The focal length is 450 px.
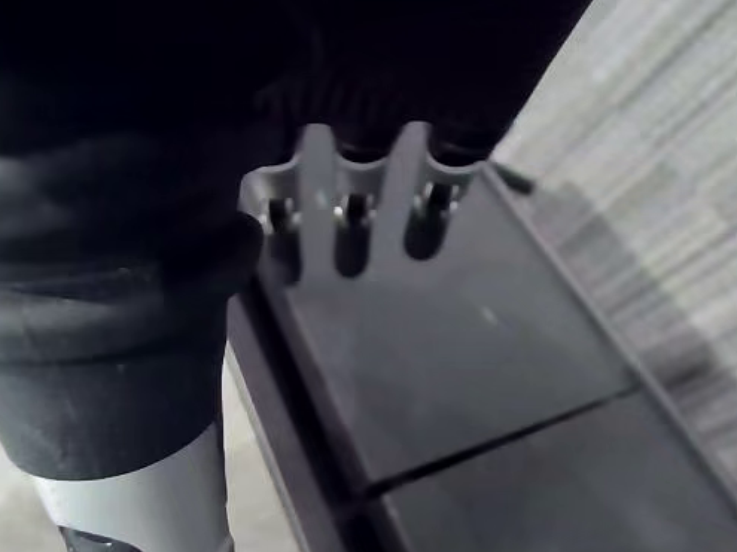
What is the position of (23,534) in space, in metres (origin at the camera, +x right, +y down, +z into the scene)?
(-0.172, 0.128, 0.202)

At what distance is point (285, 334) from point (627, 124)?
588 millimetres

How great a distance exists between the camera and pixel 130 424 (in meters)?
0.059

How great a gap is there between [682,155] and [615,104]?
4.35 inches

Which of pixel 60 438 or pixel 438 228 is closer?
pixel 60 438

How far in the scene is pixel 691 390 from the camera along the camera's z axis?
553 millimetres

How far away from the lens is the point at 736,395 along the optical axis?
0.527m

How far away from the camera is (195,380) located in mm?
65

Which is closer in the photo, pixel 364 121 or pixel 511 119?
pixel 364 121

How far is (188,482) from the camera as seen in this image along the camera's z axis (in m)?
0.067

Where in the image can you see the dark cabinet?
(475,393)

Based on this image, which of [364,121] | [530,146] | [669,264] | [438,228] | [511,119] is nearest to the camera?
[364,121]

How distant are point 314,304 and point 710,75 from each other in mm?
569

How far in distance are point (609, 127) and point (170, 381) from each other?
0.701 meters

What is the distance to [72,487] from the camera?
0.198ft

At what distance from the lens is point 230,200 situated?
6.1 centimetres

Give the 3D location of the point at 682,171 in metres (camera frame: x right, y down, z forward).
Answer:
(0.372, -0.121, 0.572)

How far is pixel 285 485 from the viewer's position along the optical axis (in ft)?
0.579
